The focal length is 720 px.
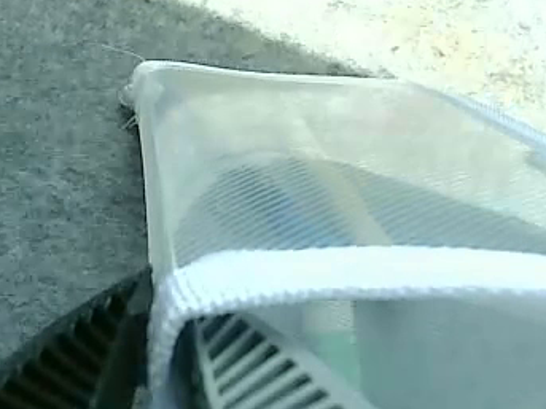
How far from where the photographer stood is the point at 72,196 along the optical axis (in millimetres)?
288

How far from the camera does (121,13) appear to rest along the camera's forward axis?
12.30 inches

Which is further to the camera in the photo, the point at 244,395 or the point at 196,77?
the point at 196,77

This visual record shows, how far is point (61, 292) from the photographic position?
27.8cm

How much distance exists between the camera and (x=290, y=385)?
0.333 feet

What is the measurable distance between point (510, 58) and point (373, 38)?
0.062 m

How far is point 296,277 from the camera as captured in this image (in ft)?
0.378

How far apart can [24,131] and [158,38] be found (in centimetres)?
7.2

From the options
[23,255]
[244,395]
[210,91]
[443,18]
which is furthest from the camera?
[443,18]

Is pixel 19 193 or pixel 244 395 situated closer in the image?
pixel 244 395

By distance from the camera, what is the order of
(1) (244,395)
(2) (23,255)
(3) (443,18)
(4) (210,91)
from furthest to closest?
(3) (443,18) → (4) (210,91) → (2) (23,255) → (1) (244,395)

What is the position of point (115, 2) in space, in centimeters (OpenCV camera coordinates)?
(-7.0, -9.0, 31.3)

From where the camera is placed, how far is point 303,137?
29.5 centimetres

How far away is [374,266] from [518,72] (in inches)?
9.86

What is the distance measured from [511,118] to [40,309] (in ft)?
0.714

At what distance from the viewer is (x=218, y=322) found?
4.61 inches

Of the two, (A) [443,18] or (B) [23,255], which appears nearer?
(B) [23,255]

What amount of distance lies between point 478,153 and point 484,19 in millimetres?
73

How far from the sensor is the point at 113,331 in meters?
0.119

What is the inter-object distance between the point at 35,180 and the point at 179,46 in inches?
3.40

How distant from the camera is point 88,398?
10.1 cm

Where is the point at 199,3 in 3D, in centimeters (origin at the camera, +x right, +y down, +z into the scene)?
(-3.3, -9.0, 32.1)

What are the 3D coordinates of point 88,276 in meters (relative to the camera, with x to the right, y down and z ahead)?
(-0.074, 0.029, 0.282)
